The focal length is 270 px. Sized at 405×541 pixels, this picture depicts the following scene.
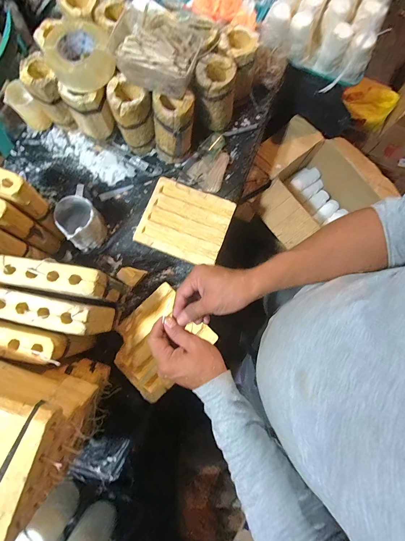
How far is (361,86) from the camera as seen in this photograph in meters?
1.17

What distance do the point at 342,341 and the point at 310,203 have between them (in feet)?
2.81

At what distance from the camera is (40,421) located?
0.32m

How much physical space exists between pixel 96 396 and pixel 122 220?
410 millimetres

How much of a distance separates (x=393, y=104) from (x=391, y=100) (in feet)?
0.07

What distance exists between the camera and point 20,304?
0.45 m

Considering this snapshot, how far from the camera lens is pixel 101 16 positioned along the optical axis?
0.59 m

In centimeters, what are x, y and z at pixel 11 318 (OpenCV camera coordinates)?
(-31.8, 8.0, 44.3)

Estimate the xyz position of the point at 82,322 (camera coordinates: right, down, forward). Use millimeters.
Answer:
(-200, 86, 444)

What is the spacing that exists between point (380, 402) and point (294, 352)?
102 mm

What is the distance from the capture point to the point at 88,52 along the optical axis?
0.58 m

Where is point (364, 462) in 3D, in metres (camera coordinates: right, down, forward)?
(0.118, 0.140, 0.195)

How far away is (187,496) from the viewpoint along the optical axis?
110.9cm

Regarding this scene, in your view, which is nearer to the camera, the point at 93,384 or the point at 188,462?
the point at 93,384

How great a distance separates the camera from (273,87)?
28.32 inches

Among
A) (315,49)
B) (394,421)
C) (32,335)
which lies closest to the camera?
(394,421)

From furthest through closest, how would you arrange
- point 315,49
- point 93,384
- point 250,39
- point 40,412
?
1. point 315,49
2. point 250,39
3. point 93,384
4. point 40,412

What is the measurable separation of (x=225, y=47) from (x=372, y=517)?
782mm

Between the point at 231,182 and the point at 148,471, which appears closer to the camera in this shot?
the point at 231,182

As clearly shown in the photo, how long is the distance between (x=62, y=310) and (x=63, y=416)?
162 mm

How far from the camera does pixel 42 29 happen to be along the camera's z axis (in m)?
0.60

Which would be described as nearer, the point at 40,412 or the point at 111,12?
the point at 40,412

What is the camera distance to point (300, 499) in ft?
1.03
